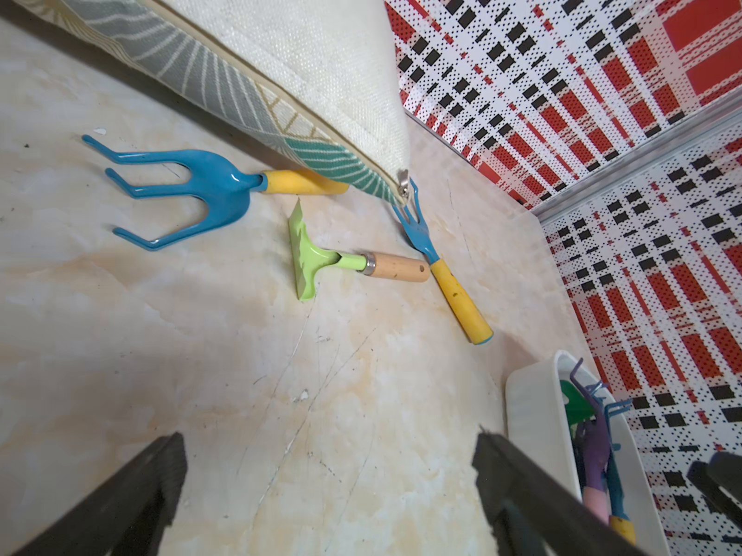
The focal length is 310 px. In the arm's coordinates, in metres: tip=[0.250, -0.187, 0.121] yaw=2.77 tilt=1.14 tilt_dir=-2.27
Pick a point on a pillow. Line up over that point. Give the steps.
Pillow: pixel (287, 66)
Spot straight below the gripper: (210, 466)
Gap right in the image ≈ -0.029 m (as if seen from straight overhead; perspective puts the point's pixel right of the landing spot)
Gap up in the image ≈ 0.181 m
Image right, in the arm's axes = (cos(yaw), sin(yaw)) = (cos(2.77), sin(2.77)) = (-0.932, 0.363)
Image up, in the arm's axes = (-sin(yaw), cos(yaw)) = (-0.363, -0.932)
Move = gap right × image right + gap up × image up = -0.029 × (-0.932, 0.363) + 0.181 × (-0.363, -0.932) = (-0.039, -0.179) m
New position = tip + move = (0.250, -0.187) + (-0.039, -0.179) = (0.211, -0.366) m
Distance to move = √((-0.039)² + (-0.179)²) = 0.183 m
Lined up before moving (within 0.02 m)? 0.183 ≥ 0.02, so no
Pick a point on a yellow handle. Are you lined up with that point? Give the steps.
Yellow handle: pixel (476, 327)
Spot straight below the gripper: (210, 466)
Gap right in the image ≈ 0.266 m
Gap up in the image ≈ 0.135 m
Image right, in the arm's axes = (cos(yaw), sin(yaw)) = (cos(2.77), sin(2.77)) = (-0.932, 0.363)
Image up, in the arm's axes = (-sin(yaw), cos(yaw)) = (-0.363, -0.932)
Move = gap right × image right + gap up × image up = 0.266 × (-0.932, 0.363) + 0.135 × (-0.363, -0.932) = (-0.297, -0.029) m
New position = tip + move = (0.250, -0.187) + (-0.297, -0.029) = (-0.047, -0.216) m
Distance to move = √((-0.297)² + (-0.029)²) = 0.298 m
Lined up (within 0.02 m)? 0.298 ≥ 0.02, so no
